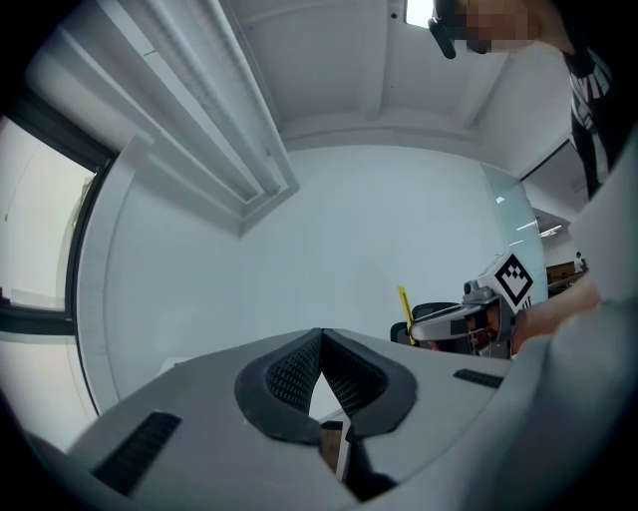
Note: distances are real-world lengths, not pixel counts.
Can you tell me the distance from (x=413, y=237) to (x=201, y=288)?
149.6 centimetres

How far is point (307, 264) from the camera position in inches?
42.41

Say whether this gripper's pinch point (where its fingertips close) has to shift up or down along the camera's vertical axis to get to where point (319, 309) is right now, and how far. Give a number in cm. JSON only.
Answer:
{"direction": "down", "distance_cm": 32.6}

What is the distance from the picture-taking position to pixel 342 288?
3.286 feet

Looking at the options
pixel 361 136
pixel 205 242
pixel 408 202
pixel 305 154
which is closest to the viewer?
pixel 205 242

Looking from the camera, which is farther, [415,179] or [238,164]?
[415,179]

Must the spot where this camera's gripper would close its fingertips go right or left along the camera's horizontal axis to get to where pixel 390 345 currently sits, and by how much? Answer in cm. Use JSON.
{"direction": "right", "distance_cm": 3.3}

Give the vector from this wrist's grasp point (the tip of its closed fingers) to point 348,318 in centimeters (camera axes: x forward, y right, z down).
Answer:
(84.1, 17.9, 37.6)

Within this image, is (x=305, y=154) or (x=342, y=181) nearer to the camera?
(x=342, y=181)

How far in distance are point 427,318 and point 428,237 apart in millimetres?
1048

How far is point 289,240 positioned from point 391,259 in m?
0.762

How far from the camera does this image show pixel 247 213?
1.274 meters

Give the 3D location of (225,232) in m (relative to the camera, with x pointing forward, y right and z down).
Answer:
(1.062, -0.743, -0.179)

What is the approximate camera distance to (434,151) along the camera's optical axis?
1.120 metres

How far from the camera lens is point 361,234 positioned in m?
1.062

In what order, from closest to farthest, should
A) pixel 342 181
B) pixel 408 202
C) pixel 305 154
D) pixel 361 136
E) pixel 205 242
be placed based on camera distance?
1. pixel 205 242
2. pixel 408 202
3. pixel 342 181
4. pixel 305 154
5. pixel 361 136

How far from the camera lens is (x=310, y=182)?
123.3cm

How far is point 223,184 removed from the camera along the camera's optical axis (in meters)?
1.002

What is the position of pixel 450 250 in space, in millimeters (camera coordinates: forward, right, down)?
(924, 974, -36)

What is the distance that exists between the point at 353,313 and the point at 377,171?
3.833 feet

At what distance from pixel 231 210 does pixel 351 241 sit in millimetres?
1006

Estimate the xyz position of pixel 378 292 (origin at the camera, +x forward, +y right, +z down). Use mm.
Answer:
(956, 389, 257)

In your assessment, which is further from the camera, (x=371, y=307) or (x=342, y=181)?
(x=342, y=181)

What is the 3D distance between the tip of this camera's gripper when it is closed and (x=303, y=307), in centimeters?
96.9

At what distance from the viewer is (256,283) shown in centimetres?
111.1

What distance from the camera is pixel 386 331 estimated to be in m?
0.893

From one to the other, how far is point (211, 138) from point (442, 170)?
184.9cm
